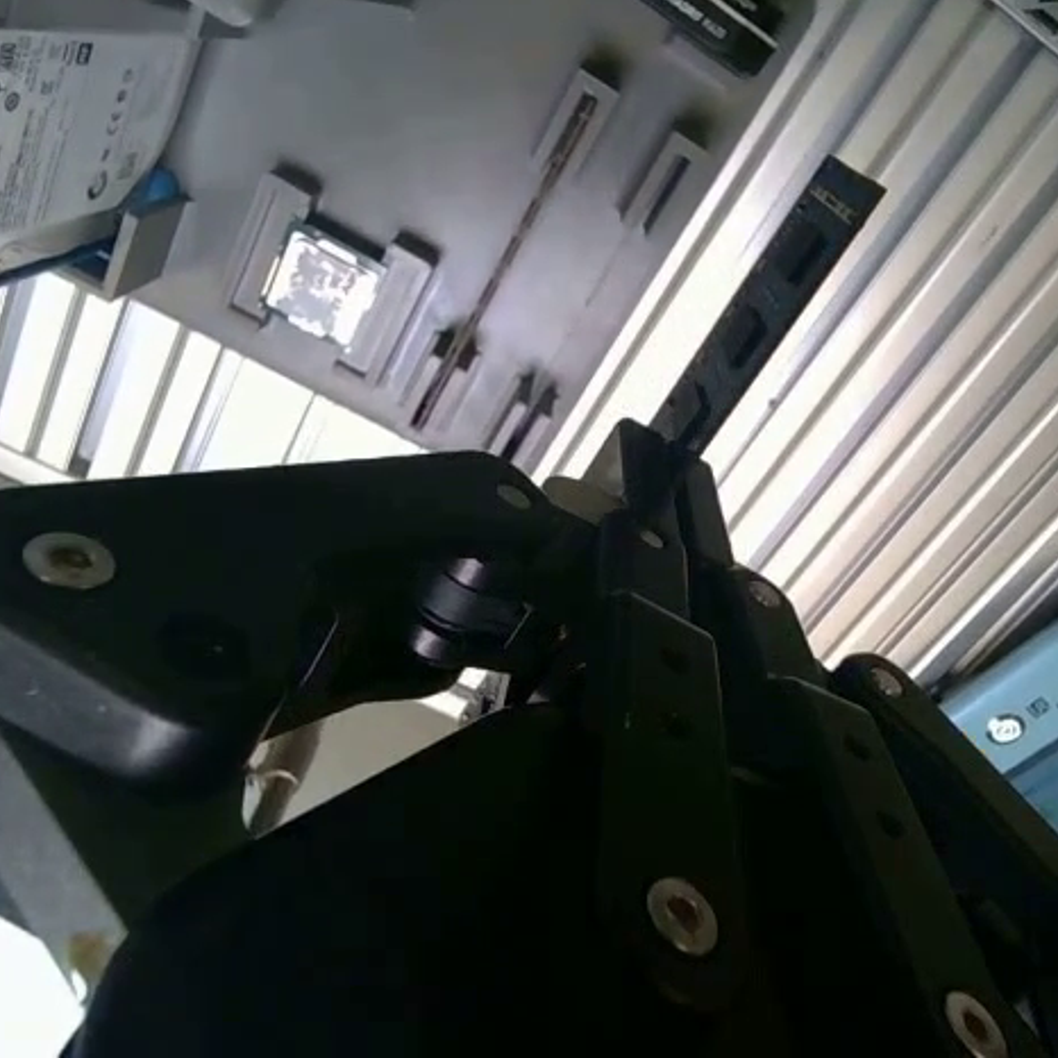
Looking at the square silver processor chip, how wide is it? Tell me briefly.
0.037 m wide.

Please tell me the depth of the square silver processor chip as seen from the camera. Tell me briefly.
Maybe 0.324 m.

